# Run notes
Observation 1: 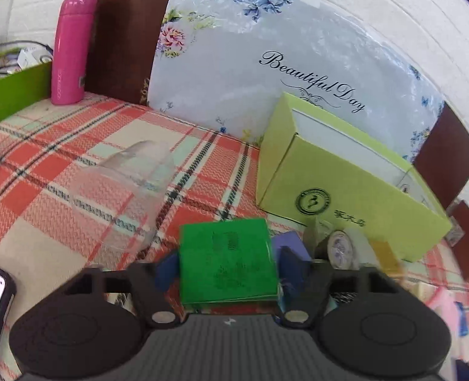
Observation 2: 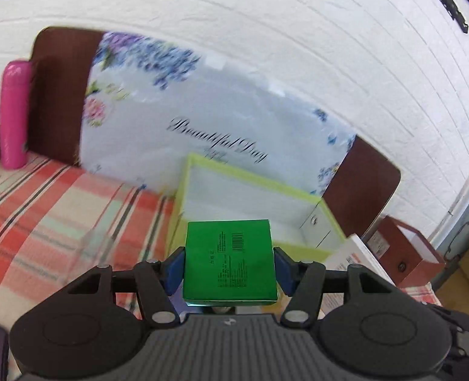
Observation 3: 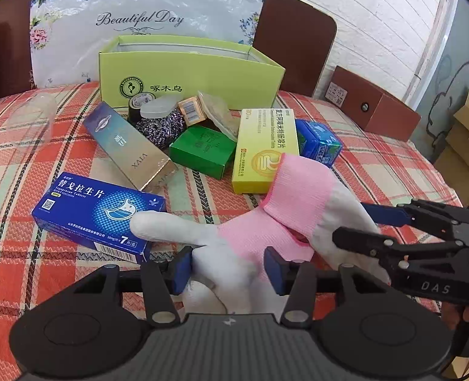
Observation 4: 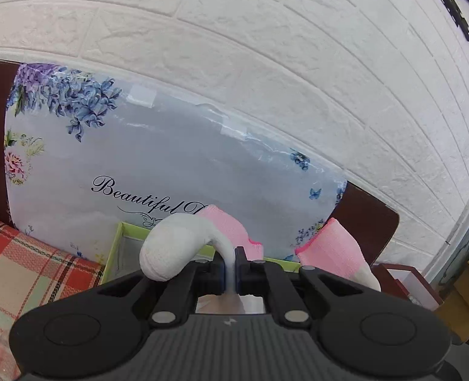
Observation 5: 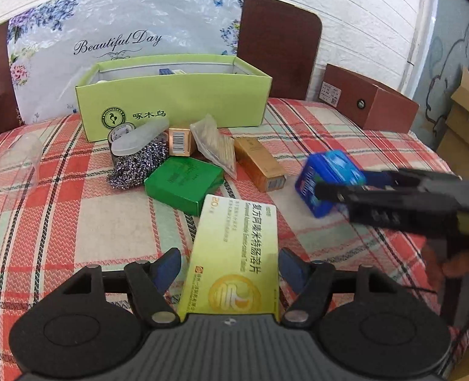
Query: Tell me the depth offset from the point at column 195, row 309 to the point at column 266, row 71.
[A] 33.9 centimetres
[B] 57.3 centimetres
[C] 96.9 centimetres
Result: A
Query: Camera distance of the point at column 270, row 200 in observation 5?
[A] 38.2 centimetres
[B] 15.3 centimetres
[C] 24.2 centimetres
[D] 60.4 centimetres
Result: C
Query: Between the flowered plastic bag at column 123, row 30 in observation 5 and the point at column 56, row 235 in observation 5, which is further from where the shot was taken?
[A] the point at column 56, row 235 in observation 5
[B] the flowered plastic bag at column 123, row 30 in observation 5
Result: B
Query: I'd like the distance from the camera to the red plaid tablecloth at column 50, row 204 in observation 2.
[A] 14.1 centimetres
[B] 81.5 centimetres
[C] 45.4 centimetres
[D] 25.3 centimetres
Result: D
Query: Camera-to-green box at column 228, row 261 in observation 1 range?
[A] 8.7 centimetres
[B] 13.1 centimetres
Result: B
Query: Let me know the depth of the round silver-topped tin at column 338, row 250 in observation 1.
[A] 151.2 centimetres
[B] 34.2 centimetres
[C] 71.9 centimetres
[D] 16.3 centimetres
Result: D
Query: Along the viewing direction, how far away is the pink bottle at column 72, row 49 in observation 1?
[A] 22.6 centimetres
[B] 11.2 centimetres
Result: A
